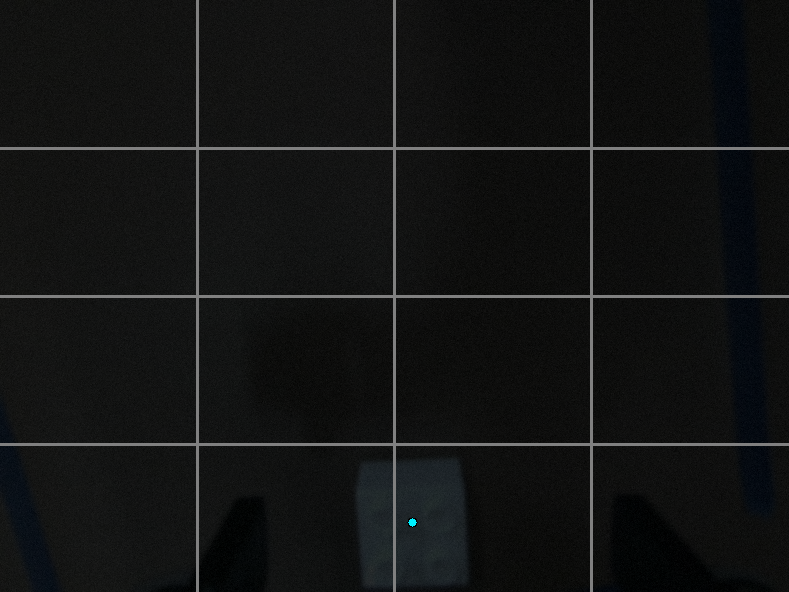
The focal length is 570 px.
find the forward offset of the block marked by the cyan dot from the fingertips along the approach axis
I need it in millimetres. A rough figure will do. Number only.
12

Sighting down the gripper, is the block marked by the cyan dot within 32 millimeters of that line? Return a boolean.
True

